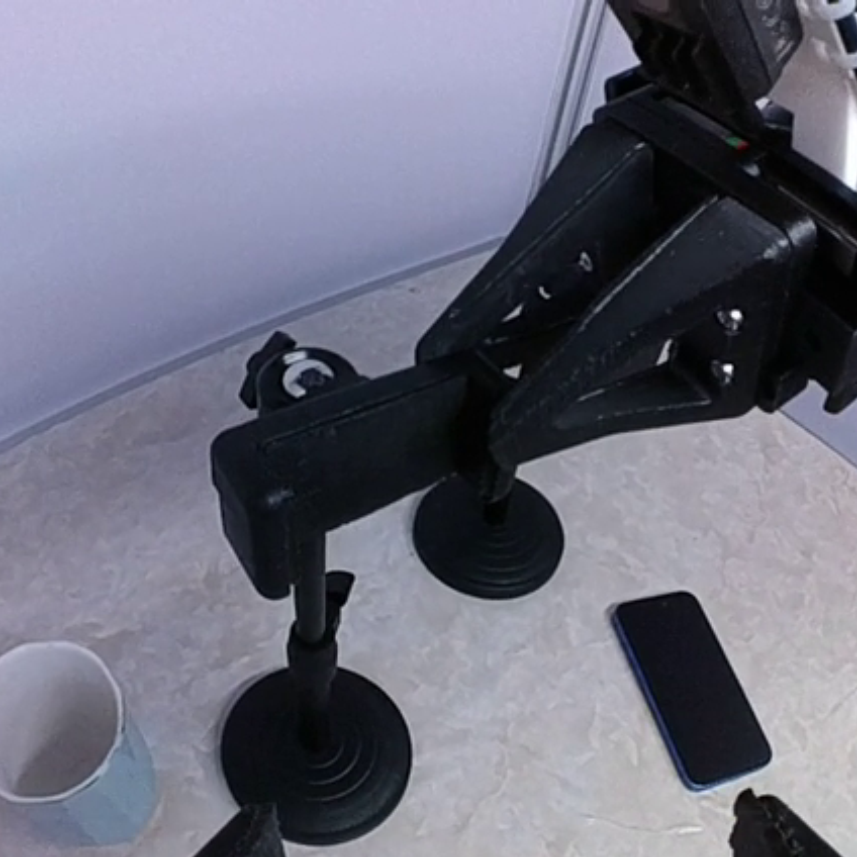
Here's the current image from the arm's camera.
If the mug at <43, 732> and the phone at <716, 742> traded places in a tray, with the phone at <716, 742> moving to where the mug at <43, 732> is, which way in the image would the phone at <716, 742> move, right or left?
Left

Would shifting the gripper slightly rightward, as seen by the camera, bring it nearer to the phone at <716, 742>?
Yes

